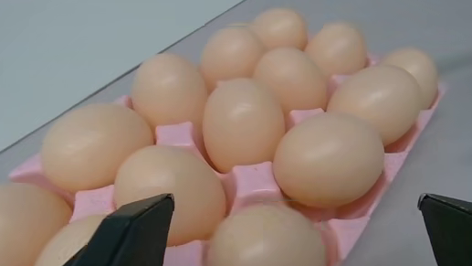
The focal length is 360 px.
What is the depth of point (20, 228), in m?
0.12
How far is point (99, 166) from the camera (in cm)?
14.0
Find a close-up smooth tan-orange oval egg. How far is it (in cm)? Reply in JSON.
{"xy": [87, 144], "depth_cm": 14.1}
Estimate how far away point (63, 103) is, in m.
0.24
